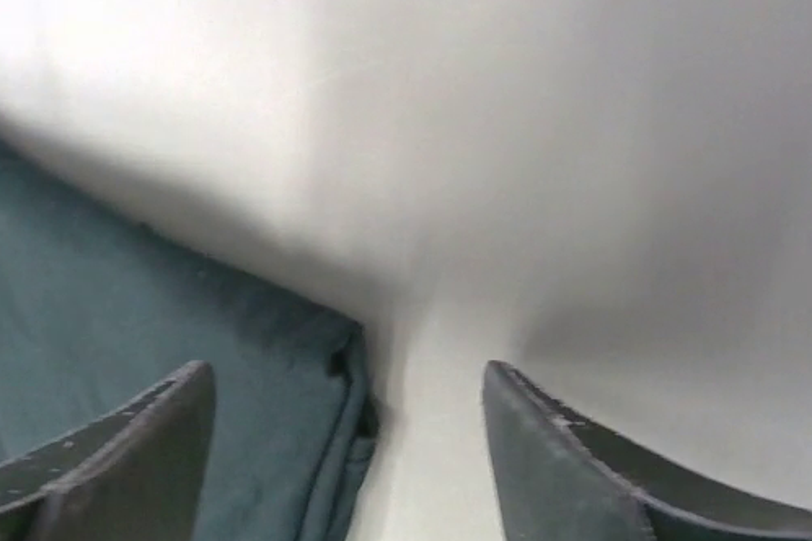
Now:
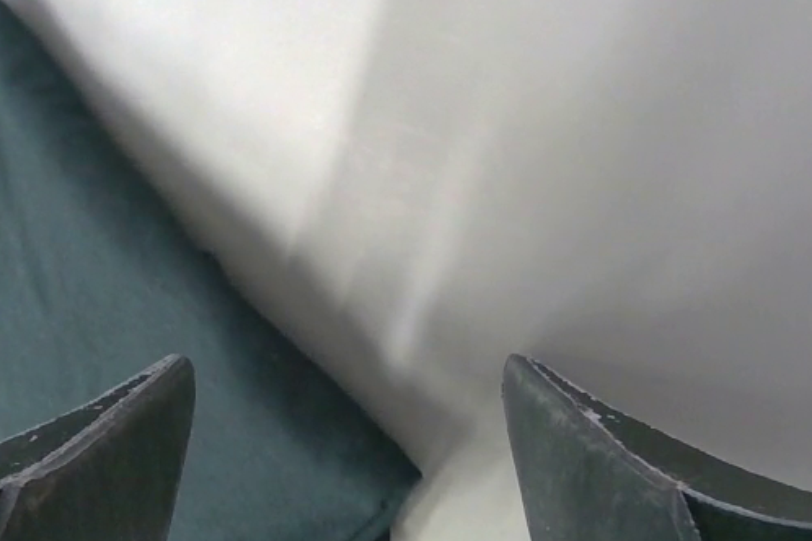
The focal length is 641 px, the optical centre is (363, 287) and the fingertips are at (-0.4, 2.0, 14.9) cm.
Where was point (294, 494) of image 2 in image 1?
[275, 407]
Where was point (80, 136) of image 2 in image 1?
[6, 172]
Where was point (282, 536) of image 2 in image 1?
[283, 456]
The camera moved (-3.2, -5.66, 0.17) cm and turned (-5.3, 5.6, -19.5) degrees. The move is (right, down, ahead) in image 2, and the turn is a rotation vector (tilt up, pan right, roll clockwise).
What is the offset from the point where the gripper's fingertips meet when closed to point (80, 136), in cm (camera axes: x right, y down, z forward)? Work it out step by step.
Same point in image 1: (6, 172)
Lens distortion: small
Corrected for the turn = (6, 172) rotated by (5.3, -5.6, 19.5) degrees = (-16, -34)
Shift in y = -34 - 136 = -170 px
Pixels from centre = -34 - 287 = -321 px
Depth = (focal length * move down - pixels from centre * move ahead) / shift = (641 * (-5.66) - (-321) * 0.17) / (-170) = (-3628.06 - (-54.57)) / (-170) = -3573.49 / (-170) = 21.0 cm
Right of the camera = (x - centre x) * depth / focal length = (80 - 363) * 21.0 / 641 = -9.3 cm
Down from the camera = (y - centre y) * depth / focal length = (136 - 287) * 21.0 / 641 = -4.9 cm
Offset = (right, down, depth) - fingertips = (-9.3, -4.9, 21.0) - (-0.4, 2.0, 14.9) = (-8.9, -6.9, 6.1) cm
Between the fingers? no
